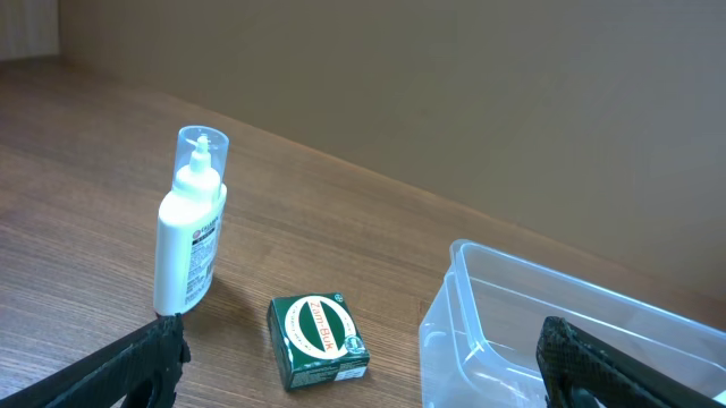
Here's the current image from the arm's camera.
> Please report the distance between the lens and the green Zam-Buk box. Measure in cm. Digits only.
25.9
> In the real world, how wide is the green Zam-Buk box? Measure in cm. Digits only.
6.3
